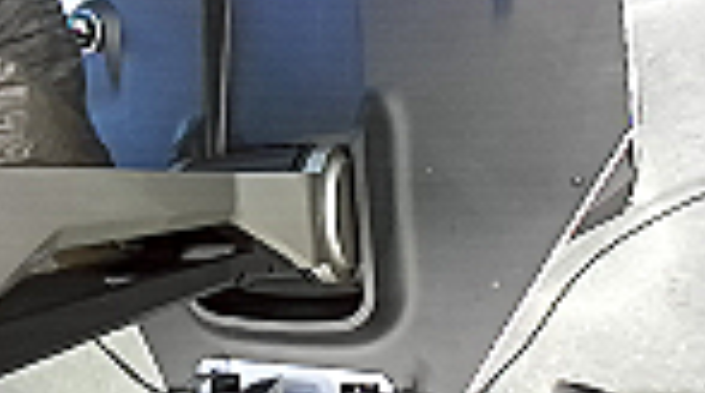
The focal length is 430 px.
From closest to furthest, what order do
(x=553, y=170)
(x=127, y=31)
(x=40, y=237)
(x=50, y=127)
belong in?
(x=40, y=237), (x=50, y=127), (x=553, y=170), (x=127, y=31)

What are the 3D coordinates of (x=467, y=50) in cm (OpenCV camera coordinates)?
(12.5, -16.0, 47.0)

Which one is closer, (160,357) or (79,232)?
(79,232)

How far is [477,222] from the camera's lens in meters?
0.465

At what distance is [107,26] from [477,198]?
1.784 feet

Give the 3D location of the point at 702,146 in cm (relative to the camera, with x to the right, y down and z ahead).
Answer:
(46.6, -6.7, 56.9)

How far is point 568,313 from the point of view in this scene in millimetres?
637

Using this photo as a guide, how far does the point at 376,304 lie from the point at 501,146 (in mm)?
220

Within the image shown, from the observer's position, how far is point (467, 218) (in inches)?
18.39

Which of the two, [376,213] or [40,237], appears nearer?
[40,237]

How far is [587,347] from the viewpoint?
0.662 m

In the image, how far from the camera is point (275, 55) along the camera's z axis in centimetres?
55.9

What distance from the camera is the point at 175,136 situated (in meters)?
0.494

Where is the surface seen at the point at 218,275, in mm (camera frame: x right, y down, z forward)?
(-86, 51, 279)

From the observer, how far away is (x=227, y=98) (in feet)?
1.883

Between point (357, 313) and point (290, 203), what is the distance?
0.657ft

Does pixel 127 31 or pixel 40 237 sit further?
pixel 127 31

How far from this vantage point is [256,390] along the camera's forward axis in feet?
0.375

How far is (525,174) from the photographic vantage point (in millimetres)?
454

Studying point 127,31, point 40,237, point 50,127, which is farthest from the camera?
point 127,31

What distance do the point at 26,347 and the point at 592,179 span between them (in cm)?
45.0

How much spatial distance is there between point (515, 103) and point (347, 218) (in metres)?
0.224

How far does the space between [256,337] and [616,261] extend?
0.529 meters
